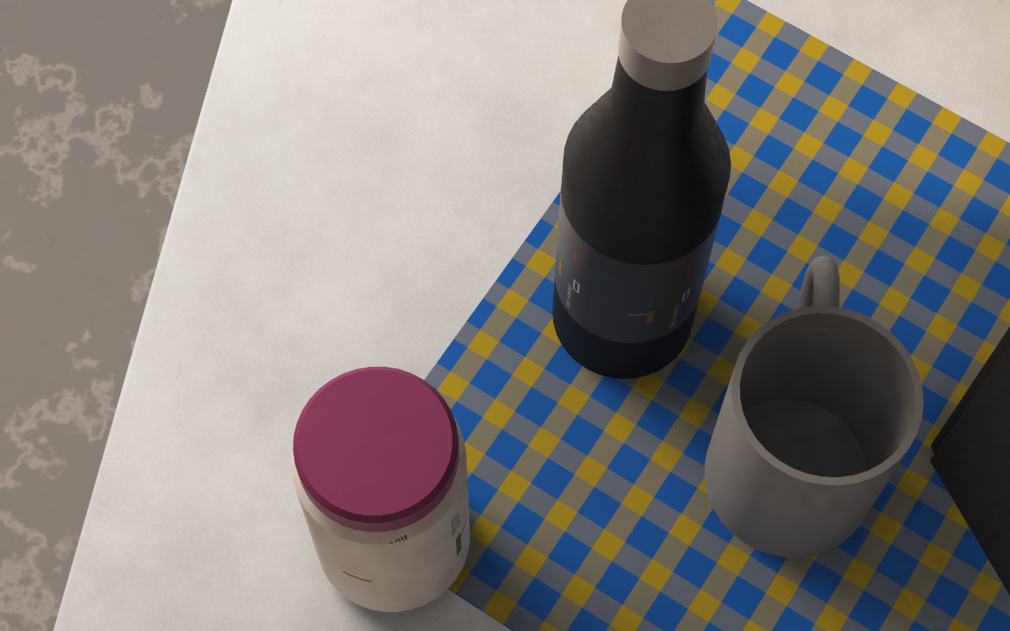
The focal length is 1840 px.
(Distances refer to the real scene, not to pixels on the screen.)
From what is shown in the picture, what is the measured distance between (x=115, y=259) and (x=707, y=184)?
3.463 feet

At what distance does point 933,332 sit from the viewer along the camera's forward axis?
78.0cm

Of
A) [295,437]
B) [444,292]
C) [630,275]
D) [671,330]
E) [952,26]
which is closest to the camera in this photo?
[295,437]

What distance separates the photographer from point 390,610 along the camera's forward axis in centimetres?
72.4

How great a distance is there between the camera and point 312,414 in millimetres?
635

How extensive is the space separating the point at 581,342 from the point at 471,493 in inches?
3.01

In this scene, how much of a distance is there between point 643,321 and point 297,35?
0.232 meters

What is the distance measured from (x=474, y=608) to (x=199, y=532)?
11.6 centimetres

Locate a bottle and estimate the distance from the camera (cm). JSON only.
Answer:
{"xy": [641, 196], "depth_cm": 63.0}

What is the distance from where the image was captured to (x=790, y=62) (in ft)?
2.729

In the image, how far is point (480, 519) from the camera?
0.747m

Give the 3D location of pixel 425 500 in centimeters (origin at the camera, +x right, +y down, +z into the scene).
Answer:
(-2.7, 6.3, 62.4)

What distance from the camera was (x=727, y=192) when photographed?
806 millimetres

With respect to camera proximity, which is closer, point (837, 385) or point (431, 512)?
point (431, 512)

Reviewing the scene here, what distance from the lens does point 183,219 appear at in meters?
0.800

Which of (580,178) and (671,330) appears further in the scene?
(671,330)

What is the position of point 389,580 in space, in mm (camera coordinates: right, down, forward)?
(-43, 98, 681)

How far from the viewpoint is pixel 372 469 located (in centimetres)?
62.7
